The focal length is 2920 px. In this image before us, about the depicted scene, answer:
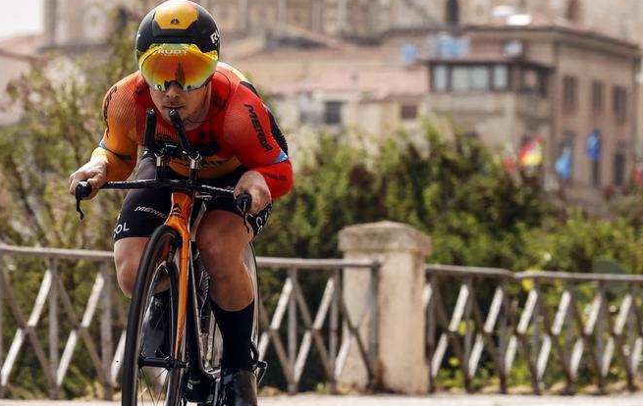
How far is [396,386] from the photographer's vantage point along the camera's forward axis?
60.4 ft

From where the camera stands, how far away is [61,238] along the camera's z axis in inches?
1393

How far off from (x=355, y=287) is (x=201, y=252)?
897cm

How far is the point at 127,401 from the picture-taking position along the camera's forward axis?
8.81 meters

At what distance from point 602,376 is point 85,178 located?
11823mm

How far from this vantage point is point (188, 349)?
31.3ft

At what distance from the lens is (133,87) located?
30.8 feet

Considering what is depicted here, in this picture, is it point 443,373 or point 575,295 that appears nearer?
point 575,295

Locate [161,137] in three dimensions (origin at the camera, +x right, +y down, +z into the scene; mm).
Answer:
(-511, -209, 9333)

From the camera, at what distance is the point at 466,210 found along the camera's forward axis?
40512 millimetres

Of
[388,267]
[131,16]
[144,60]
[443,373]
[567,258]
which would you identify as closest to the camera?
[144,60]

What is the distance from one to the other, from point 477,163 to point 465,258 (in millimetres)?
5823

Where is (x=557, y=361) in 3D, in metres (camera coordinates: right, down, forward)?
(1.85, 1.25, 23.02)

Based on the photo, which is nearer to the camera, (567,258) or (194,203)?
(194,203)

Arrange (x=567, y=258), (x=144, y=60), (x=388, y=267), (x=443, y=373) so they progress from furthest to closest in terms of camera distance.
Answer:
(x=567, y=258) → (x=443, y=373) → (x=388, y=267) → (x=144, y=60)

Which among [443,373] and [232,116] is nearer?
[232,116]

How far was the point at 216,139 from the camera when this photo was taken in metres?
9.40

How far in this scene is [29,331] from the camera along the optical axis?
15.6 m

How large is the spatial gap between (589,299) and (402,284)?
834 cm

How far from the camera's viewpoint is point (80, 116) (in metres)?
39.0

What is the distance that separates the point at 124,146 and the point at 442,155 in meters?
32.1

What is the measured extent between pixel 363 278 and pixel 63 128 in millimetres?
20512

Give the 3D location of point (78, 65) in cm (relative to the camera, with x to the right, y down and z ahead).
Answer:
(-350, -198, 4197)
